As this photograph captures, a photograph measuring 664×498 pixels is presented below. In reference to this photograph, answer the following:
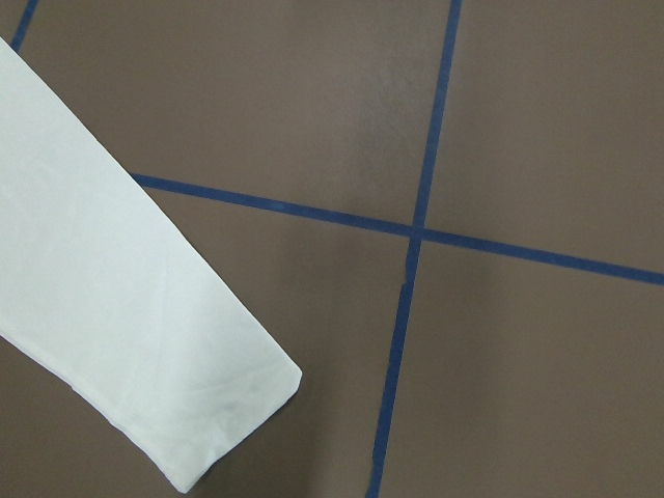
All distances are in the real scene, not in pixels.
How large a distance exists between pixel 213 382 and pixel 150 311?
7.7 centimetres

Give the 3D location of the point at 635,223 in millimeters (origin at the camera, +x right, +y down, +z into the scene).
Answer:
(251, -20, 398)

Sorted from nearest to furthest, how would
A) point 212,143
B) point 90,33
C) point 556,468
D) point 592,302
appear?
1. point 556,468
2. point 592,302
3. point 212,143
4. point 90,33

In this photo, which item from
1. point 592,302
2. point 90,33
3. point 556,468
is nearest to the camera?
point 556,468

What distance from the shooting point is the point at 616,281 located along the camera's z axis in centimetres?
38.8

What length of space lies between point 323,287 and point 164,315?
130mm

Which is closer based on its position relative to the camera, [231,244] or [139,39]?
[231,244]

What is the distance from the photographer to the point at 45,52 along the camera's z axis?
44.6cm

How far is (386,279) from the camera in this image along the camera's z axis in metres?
0.392

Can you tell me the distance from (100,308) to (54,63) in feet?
0.776

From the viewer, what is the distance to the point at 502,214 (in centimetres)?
40.2

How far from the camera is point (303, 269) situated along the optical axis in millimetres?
396

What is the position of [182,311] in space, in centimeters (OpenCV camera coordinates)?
(-12.3, 5.2, 38.9)

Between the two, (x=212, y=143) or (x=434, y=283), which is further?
(x=212, y=143)

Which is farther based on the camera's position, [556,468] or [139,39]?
[139,39]

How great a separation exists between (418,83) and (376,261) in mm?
168

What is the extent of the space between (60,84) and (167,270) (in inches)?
8.14

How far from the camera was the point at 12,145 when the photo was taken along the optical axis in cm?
42.5

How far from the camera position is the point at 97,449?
36.9 cm

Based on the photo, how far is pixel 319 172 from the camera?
413mm

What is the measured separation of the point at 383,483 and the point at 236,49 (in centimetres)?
39.1

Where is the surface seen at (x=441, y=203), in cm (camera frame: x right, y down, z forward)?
(9.1, -3.7, 40.5)

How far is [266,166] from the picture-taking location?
16.37 inches
